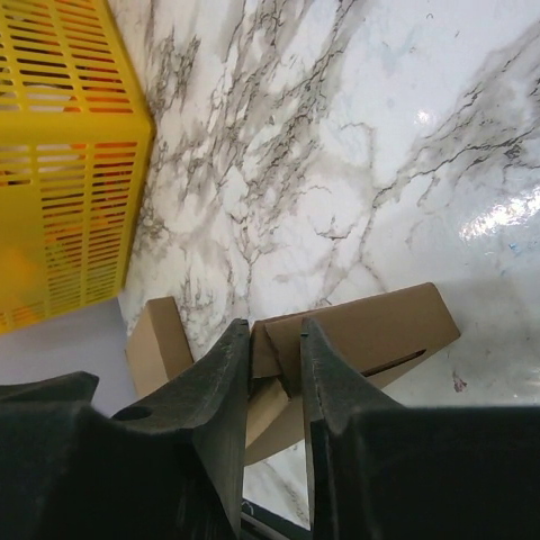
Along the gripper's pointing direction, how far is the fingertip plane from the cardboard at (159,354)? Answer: ~159 millimetres
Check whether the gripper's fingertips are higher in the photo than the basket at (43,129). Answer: no
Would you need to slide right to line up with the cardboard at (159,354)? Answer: no
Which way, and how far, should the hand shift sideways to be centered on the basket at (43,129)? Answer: 209 millimetres left
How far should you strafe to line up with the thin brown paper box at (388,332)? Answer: 41 millimetres right
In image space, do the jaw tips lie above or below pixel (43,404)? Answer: above
